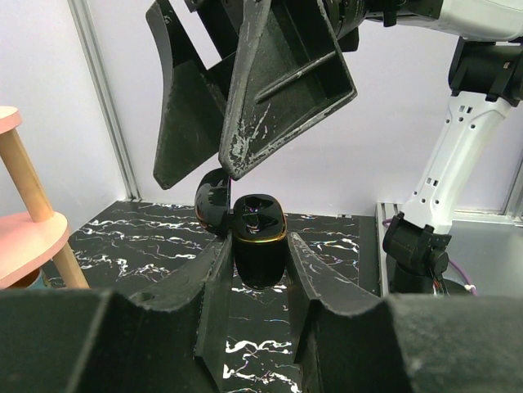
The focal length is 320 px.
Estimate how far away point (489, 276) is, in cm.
57.7
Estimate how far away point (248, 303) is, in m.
0.563
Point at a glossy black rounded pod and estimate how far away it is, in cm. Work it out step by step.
Pixel: (258, 224)
Opposite edges: (257, 194), (263, 288)
Size in the image = √((263 − 257)² + (288 − 194)²) = 94 px
Real size ≈ 3.9 cm
Depth = focal length × real size / size in the image = 320 × 3.9 / 94 = 13.3 cm
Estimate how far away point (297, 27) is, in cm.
15.7
